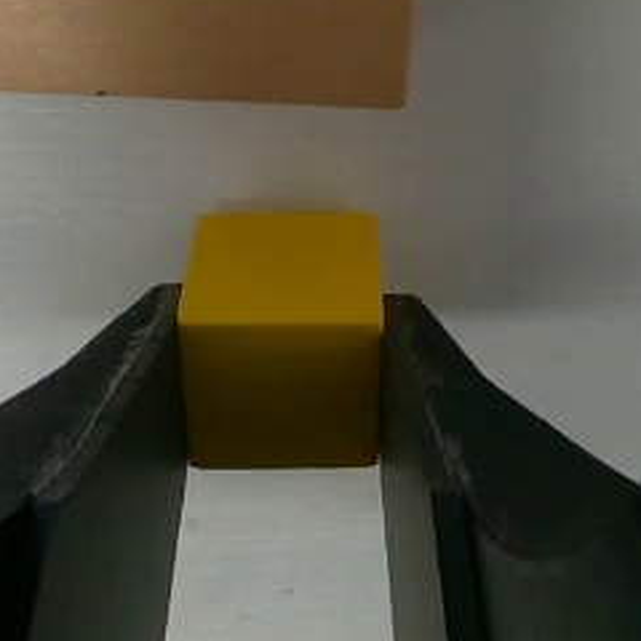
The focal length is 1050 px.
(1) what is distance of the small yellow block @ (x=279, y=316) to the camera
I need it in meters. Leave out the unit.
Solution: 0.127
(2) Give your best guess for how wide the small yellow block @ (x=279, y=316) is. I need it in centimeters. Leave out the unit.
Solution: 2.4
